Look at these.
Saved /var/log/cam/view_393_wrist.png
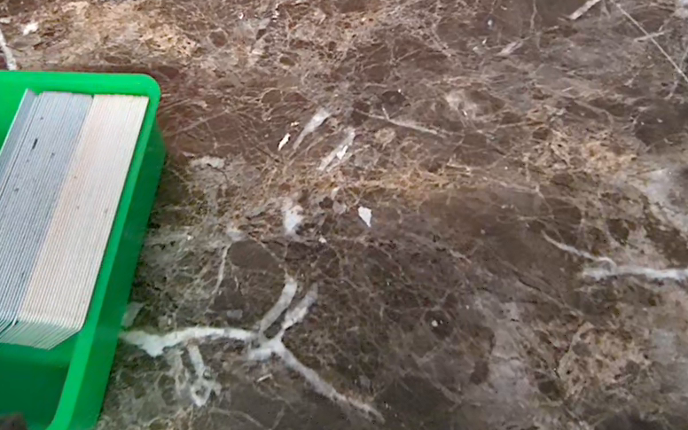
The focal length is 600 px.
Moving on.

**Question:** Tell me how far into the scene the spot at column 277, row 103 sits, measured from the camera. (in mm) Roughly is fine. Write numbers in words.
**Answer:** two hundred seventy-four millimetres

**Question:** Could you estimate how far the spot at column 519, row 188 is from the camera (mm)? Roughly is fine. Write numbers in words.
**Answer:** two hundred forty-nine millimetres

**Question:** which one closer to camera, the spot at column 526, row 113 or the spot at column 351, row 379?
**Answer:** the spot at column 351, row 379

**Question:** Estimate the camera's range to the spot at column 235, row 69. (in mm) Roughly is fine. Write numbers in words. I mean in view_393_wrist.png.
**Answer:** two hundred eighty-three millimetres

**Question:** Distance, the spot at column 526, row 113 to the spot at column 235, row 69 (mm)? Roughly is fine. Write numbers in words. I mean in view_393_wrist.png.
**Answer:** one hundred thirty-six millimetres

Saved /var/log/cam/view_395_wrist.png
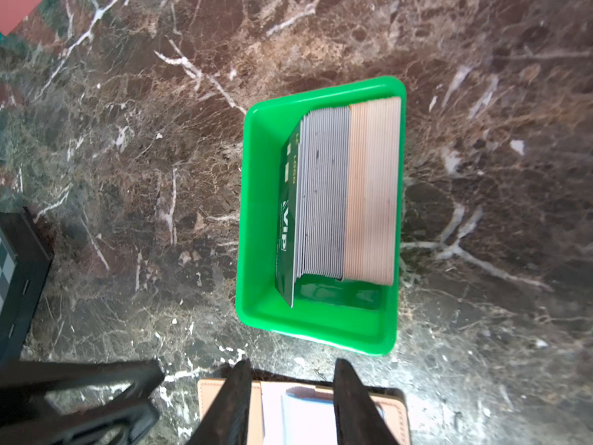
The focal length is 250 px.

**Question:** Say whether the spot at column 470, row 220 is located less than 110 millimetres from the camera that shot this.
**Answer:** nope

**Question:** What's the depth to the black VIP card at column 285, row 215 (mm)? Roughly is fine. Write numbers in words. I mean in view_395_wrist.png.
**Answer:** one hundred fifty-seven millimetres

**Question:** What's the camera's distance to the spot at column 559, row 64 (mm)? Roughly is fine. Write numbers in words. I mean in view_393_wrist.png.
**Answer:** two hundred seventy millimetres

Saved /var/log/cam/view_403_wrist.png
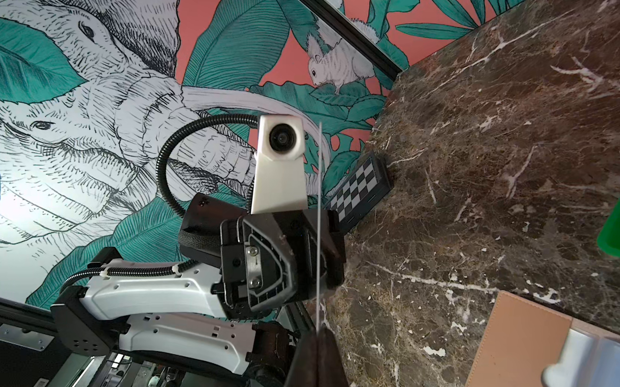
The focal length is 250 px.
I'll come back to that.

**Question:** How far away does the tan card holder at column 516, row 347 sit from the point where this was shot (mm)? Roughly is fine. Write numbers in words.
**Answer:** two hundred twenty-eight millimetres

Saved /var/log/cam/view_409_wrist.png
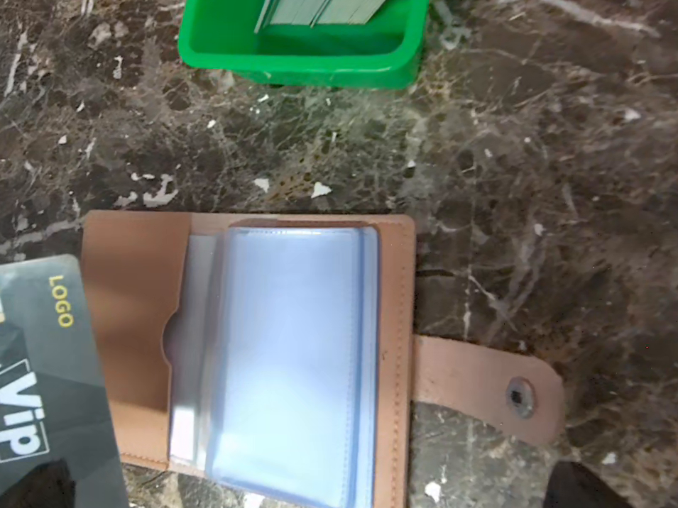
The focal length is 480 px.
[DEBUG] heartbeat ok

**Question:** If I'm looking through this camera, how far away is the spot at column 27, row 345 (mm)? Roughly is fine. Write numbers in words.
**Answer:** one hundred thirty-nine millimetres

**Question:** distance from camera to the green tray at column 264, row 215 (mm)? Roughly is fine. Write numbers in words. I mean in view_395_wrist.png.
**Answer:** one hundred sixty-seven millimetres

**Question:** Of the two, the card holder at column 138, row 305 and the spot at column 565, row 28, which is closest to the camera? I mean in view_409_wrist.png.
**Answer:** the spot at column 565, row 28

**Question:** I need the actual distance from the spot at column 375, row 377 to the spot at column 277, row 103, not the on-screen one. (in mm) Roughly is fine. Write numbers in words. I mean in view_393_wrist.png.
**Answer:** one hundred twenty millimetres

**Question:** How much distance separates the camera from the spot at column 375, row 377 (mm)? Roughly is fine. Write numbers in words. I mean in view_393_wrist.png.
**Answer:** two hundred twenty-six millimetres

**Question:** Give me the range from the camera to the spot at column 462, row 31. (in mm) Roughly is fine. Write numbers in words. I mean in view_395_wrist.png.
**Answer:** one hundred fifty-one millimetres

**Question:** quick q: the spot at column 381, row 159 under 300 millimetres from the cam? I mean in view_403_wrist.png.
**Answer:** nope

